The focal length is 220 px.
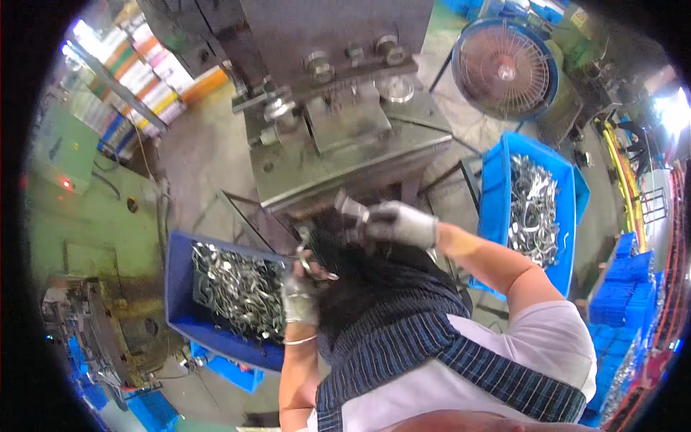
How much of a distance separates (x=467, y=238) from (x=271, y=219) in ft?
3.788

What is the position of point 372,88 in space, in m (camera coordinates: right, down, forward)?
(0.017, -0.232, 0.380)

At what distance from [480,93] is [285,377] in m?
1.106

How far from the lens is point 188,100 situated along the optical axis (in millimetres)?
1109

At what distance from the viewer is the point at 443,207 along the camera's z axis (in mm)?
1217

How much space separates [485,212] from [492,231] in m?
0.081

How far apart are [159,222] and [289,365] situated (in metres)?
1.462

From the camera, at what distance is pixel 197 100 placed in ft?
3.794

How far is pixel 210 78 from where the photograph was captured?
1207 millimetres

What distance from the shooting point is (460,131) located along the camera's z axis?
4.037 feet

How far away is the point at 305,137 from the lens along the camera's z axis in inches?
16.18

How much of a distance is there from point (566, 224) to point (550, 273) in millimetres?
181

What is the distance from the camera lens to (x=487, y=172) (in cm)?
64.5

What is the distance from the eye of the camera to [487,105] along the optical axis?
76.3 cm

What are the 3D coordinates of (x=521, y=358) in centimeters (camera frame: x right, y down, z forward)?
(14.5, 13.6, 12.8)

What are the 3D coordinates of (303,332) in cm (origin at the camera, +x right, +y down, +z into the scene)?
(-9.7, 19.6, 30.7)

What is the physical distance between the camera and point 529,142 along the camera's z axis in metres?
0.544
